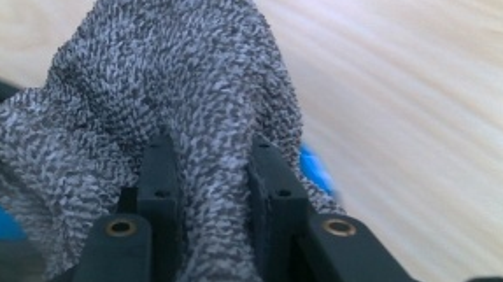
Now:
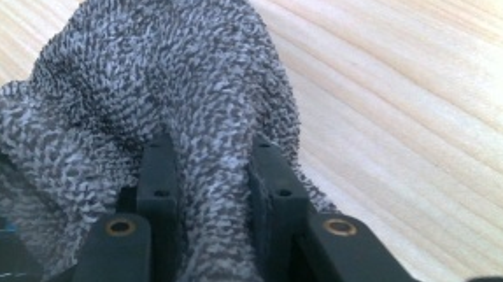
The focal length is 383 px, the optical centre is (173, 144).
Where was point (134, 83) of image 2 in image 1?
moved
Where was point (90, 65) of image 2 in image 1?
moved
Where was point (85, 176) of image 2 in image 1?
moved
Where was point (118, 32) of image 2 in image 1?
moved
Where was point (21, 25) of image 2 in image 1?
hidden
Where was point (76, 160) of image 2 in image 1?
moved
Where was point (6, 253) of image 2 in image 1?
hidden
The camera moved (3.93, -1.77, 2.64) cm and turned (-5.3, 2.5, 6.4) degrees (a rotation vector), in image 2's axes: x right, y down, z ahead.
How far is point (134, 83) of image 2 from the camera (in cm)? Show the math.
Same point in image 1: it moved, so can't triangulate
Depth ≈ 9.2 cm
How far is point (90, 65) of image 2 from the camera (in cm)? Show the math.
Same point in image 1: it moved, so can't triangulate
Depth ≈ 9.5 cm
